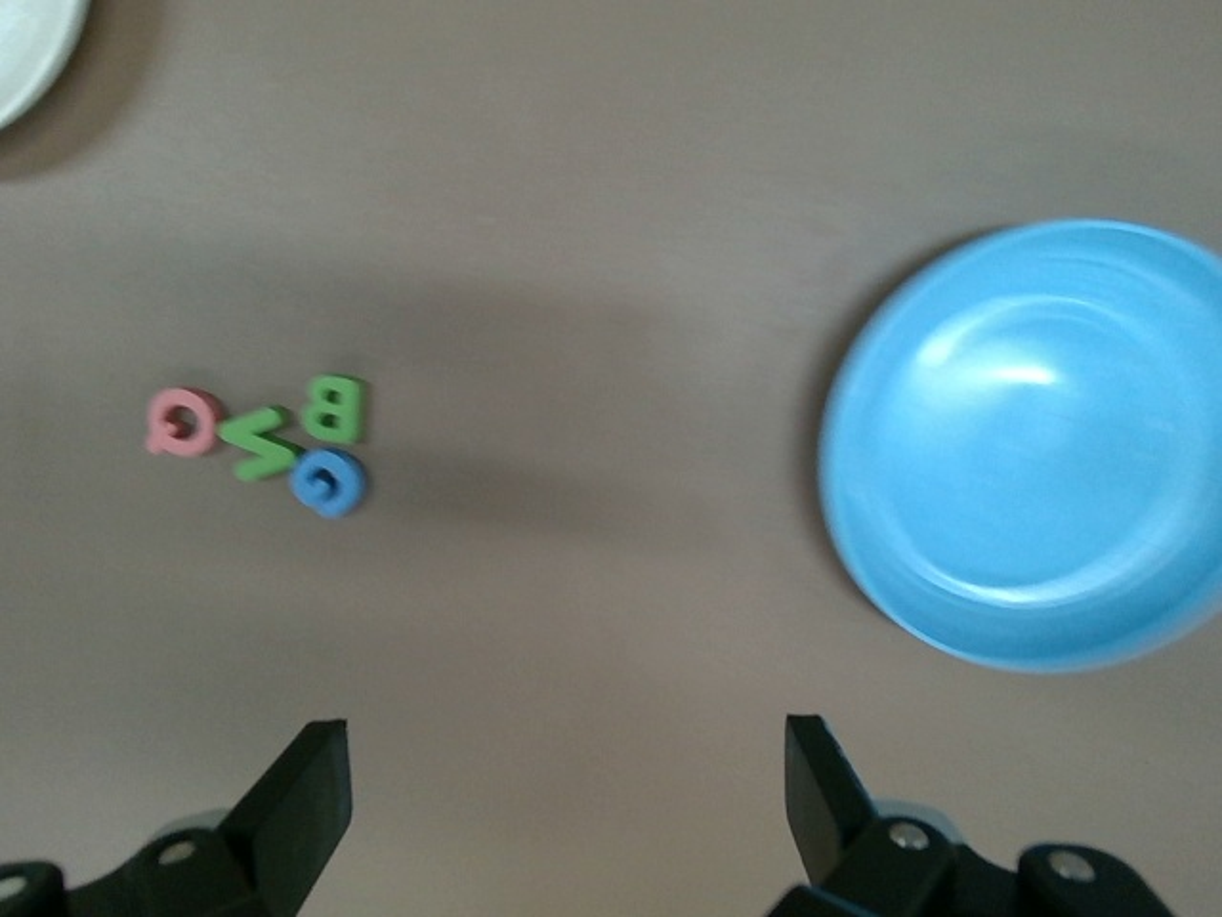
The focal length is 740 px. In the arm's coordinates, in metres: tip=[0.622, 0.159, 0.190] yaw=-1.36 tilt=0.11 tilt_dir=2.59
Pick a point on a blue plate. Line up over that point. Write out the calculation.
Blue plate: pixel (1041, 449)
Where the gripper would land: (618, 507)
Error right in the picture: about 0.194 m
Error up in the picture: about 0.028 m
Picture right, in the arm's axes = (cos(yaw), sin(yaw)) = (cos(-1.36), sin(-1.36)) = (0.209, -0.978)
Picture up, in the arm's axes = (-sin(yaw), cos(yaw)) = (0.978, 0.209)
Move = error right * picture right + error up * picture up = 0.194 * (0.209, -0.978) + 0.028 * (0.978, 0.209) = (0.068, -0.184) m
New position = tip + move = (0.622, 0.159) + (0.068, -0.184) = (0.690, -0.025) m
Length of the move = sqrt(0.068^2 + (-0.184)^2) = 0.196 m
Lined up before the move (within 0.02 m)? 0.196 >= 0.02, so no
